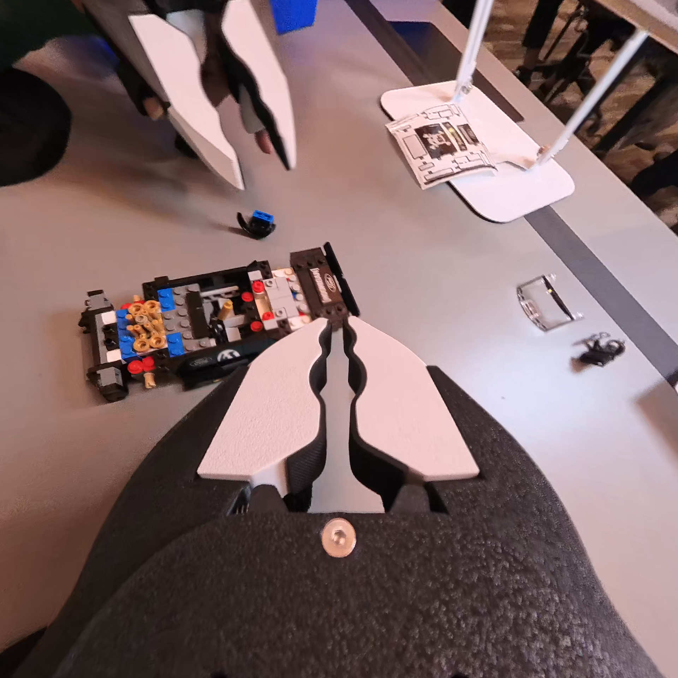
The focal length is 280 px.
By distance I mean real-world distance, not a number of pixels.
Query: What's the distance between the spot at pixel <203, 316> and the spot at pixel <411, 200>?
Result: 23.3 cm
Query: Does the spot at pixel <363, 387> lie farther from the camera than the spot at pixel <464, 87>? (yes/no)
Result: no
Query: Who's closer to the camera, the spot at pixel <320, 220> or the spot at pixel <348, 339>?
Result: the spot at pixel <348, 339>
Query: Need the farther of the spot at pixel <411, 200> and the spot at pixel <175, 237> from the camera.
Result: the spot at pixel <411, 200>
Query: Along the viewing direction, how far away is the spot at pixel <203, 316>?
Result: 17.6 cm
